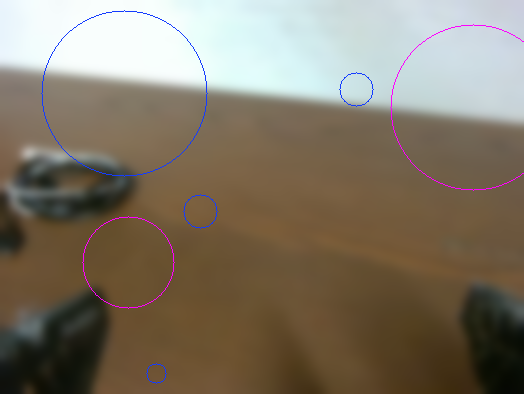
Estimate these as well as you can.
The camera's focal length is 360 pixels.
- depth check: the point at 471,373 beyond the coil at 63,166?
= No
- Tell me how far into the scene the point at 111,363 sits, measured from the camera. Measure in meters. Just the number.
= 0.242
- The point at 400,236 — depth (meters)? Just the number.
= 0.324
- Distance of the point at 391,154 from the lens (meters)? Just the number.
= 0.442
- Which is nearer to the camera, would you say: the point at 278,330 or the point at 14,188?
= point at 278,330
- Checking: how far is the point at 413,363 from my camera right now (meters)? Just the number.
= 0.228
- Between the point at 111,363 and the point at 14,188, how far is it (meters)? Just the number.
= 0.249
